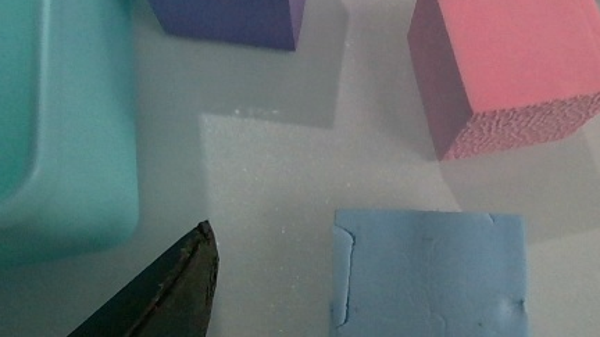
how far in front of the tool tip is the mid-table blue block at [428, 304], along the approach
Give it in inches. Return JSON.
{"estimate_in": 1.2}
